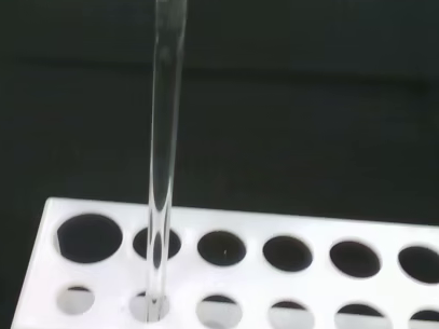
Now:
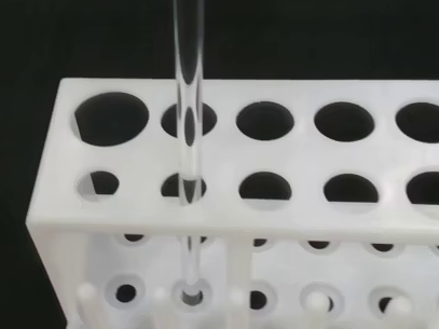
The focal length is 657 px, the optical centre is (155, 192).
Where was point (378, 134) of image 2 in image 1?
[314, 266]
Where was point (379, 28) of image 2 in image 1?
[325, 147]
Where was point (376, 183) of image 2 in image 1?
[311, 311]
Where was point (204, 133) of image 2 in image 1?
[169, 257]
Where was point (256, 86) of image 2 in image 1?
[216, 216]
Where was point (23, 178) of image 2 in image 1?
[1, 269]
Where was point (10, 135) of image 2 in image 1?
out of view
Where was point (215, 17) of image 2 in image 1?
[182, 126]
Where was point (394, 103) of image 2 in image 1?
[329, 239]
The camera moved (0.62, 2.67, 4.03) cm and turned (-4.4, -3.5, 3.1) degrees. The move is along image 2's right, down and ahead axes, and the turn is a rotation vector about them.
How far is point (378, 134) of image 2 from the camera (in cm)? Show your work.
Match in image 1: (314, 266)
Lens distortion: small
With the camera's turn undone = (314, 266) rotated by (4.4, 3.5, -3.1) degrees = (359, 206)
Disparity in y = 206 - 134 = 72 px
Pixels from centre = 206 - 192 = 14 px
Depth = (focal length * move down - pixels from centre * move ahead) / disparity = (657 * 2.67 - 14 * 4.03) / 72 = (1754.19 - 56.42) / 72 = 1697.77 / 72 = 23.6 cm
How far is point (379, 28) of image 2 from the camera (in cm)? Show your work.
Match in image 1: (325, 147)
Lens distortion: small
With the camera's turn undone = (325, 147) rotated by (4.4, 3.5, -3.1) degrees = (366, 84)
Disparity in y = 84 - 28 = 56 px
Pixels from centre = 84 - 192 = -108 px
Depth = (focal length * move down - pixels from centre * move ahead) / disparity = (657 * 2.67 - (-108) * 4.03) / 56 = (1754.19 - (-435.24)) / 56 = 2189.43 / 56 = 39.1 cm
